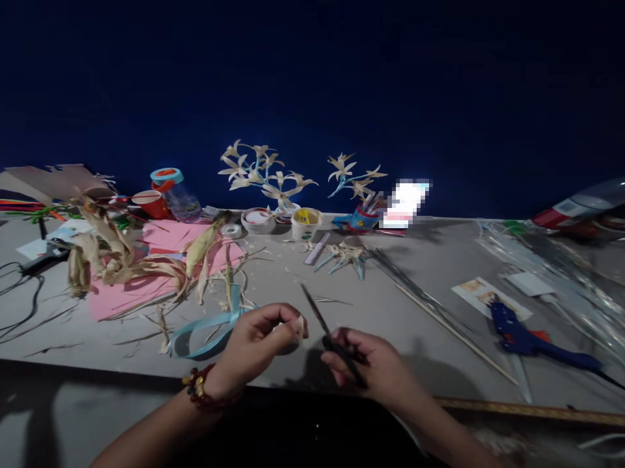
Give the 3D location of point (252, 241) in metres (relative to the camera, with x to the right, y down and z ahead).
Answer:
(-0.156, 0.026, 0.502)

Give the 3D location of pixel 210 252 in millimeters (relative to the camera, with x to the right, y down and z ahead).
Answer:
(-244, 61, 450)

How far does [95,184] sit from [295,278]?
597 millimetres

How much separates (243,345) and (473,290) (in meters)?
0.483

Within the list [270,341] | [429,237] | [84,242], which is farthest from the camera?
[429,237]

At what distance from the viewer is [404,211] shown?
60.5 centimetres

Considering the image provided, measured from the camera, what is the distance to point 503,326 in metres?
0.434

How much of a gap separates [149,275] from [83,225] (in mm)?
350

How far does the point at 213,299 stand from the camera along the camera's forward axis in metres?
0.377

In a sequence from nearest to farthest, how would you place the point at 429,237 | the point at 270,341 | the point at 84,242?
1. the point at 270,341
2. the point at 84,242
3. the point at 429,237

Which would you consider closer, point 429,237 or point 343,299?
point 343,299

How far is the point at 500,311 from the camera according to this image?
17.77 inches

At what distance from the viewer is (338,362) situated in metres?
0.221

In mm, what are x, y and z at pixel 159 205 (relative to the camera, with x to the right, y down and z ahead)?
(-414, -103, 479)

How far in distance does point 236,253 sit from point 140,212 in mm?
363

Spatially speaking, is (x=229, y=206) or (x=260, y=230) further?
(x=229, y=206)

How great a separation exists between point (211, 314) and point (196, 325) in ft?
0.107

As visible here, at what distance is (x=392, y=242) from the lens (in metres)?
0.564

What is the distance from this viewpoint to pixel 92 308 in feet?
1.049

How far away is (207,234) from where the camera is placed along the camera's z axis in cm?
46.4

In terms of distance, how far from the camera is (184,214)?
48.4 cm

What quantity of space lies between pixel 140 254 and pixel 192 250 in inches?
5.51
